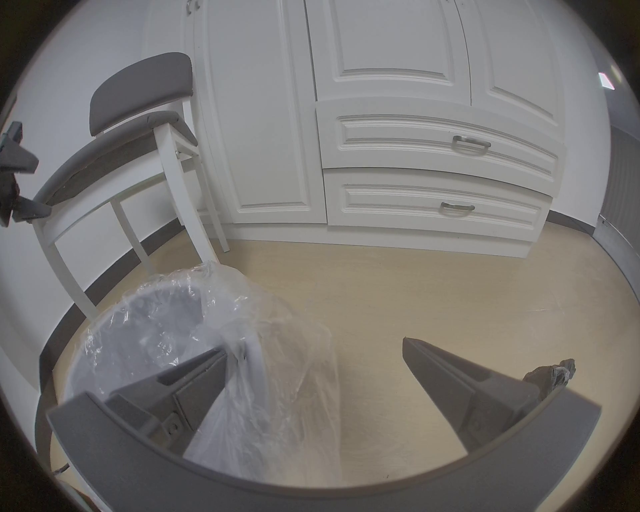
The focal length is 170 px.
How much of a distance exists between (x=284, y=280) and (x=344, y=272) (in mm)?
173

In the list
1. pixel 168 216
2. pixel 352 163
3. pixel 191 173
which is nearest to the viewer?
pixel 352 163

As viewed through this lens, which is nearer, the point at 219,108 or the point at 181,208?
the point at 181,208

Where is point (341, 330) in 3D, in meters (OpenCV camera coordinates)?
(0.045, 0.156, 0.346)

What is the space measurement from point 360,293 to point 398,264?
0.554ft

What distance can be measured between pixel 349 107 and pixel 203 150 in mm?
524

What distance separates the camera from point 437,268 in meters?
0.460

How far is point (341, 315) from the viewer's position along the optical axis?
37.8 cm

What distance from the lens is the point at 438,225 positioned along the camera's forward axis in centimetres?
46.3

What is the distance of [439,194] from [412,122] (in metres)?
0.208

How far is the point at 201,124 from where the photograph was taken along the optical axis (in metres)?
0.436

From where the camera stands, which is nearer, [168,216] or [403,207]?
[403,207]

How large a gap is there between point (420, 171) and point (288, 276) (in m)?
0.472

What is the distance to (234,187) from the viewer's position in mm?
566

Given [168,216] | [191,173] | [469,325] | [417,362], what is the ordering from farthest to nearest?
[168,216], [191,173], [469,325], [417,362]

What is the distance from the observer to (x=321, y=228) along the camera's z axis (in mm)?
592

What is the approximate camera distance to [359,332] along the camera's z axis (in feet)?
1.107

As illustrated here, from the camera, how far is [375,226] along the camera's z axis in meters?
0.523

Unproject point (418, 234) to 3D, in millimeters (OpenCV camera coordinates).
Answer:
(317, -71, 509)

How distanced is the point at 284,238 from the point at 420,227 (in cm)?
47.8

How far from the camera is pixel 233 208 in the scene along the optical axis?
0.623 metres

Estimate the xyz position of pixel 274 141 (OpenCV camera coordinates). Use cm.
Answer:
(-13.3, -33.7, 44.1)

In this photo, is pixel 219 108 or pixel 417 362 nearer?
pixel 417 362
